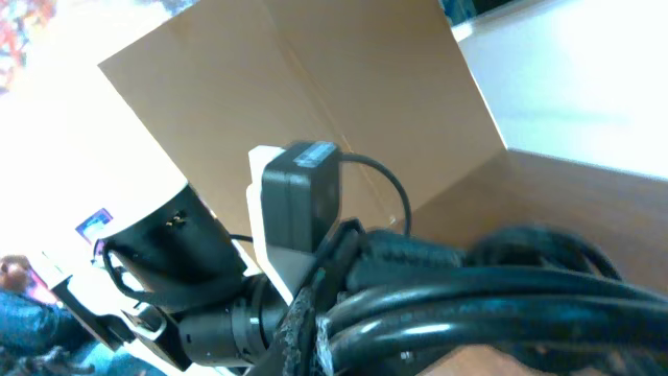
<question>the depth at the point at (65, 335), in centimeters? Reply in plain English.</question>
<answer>The point at (65, 335) appears at a camera distance of 127.7 centimeters.</answer>
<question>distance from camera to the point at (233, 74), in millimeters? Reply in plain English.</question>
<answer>The point at (233, 74) has a depth from the camera of 851 millimeters.</answer>
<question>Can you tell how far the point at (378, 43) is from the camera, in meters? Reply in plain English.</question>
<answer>From the viewpoint of this photo, the point at (378, 43) is 0.898 meters away.</answer>
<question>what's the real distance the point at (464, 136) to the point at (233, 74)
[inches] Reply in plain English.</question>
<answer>The 3D distance between the point at (464, 136) and the point at (233, 74) comes to 26.7 inches.</answer>
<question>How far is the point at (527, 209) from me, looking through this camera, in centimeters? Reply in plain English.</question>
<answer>The depth of the point at (527, 209) is 75.9 centimeters.</answer>
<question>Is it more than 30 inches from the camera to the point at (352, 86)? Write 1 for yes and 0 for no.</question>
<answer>1</answer>
